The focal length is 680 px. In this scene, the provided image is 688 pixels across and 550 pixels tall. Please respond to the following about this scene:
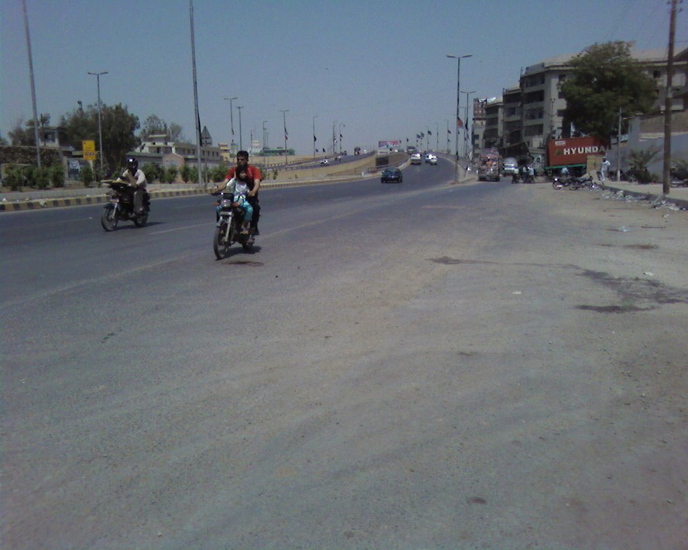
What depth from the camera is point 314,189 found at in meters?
47.5

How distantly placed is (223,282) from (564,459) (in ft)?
21.0

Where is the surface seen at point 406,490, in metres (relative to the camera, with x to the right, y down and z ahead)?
(0.34, 1.17, 3.70)

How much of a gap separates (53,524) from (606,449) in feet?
10.5

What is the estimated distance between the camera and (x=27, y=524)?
11.1 ft

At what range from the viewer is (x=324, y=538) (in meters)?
3.27

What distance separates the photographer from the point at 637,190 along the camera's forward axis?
33312 millimetres

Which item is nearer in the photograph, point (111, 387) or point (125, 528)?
point (125, 528)

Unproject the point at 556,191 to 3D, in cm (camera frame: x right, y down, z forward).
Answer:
(1277, -504, 4084)

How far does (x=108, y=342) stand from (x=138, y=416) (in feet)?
6.50

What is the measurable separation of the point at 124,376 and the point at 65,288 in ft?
13.9

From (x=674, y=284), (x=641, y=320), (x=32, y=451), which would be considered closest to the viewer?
(x=32, y=451)

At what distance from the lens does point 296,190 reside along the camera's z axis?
46.4m

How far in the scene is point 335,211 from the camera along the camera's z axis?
23953 mm

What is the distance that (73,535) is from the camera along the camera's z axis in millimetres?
3287

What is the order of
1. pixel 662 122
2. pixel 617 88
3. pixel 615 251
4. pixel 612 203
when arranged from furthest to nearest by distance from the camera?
pixel 617 88 > pixel 662 122 > pixel 612 203 > pixel 615 251

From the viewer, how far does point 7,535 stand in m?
3.30

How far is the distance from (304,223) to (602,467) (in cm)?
1542

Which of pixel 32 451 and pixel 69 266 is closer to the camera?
pixel 32 451

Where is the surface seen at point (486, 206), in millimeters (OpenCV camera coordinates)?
(5482, -2631, 26125)

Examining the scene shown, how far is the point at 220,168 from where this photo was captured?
194ft

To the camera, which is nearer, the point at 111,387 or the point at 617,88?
the point at 111,387

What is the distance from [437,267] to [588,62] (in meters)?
68.0
